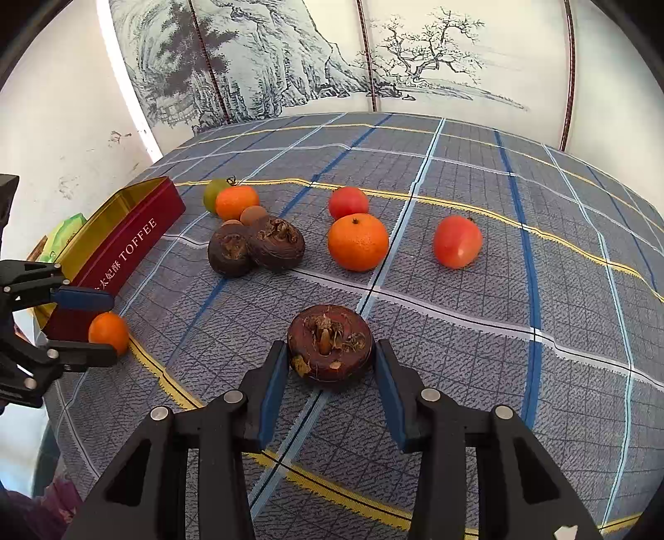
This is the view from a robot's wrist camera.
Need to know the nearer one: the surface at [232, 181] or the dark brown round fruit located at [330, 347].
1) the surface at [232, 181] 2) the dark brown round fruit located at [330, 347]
2) the dark brown round fruit located at [330, 347]
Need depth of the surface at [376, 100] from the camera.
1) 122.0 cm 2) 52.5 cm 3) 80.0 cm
2) 52.5 cm
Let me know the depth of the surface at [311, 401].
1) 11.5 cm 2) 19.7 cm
1) 11.5 cm
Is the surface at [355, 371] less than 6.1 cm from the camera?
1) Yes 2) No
2) No
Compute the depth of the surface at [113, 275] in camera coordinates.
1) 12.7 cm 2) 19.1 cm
2) 19.1 cm
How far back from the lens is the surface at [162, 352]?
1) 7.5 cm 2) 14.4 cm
2) 14.4 cm
